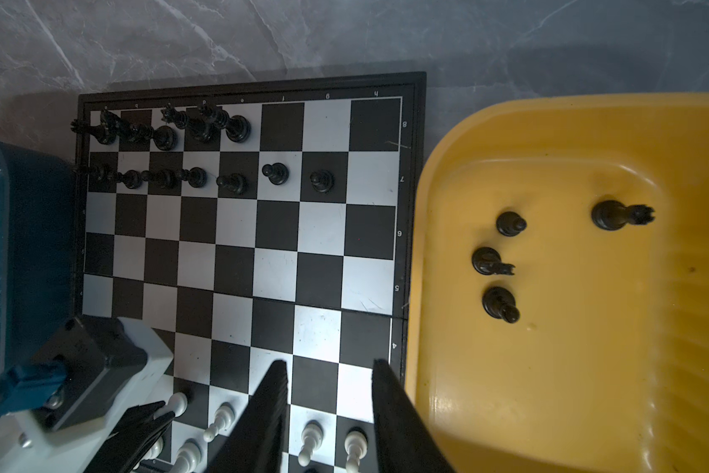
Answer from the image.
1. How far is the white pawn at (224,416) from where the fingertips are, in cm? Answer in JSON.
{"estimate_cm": 18.0}
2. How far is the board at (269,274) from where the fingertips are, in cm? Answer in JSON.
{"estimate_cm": 13.3}
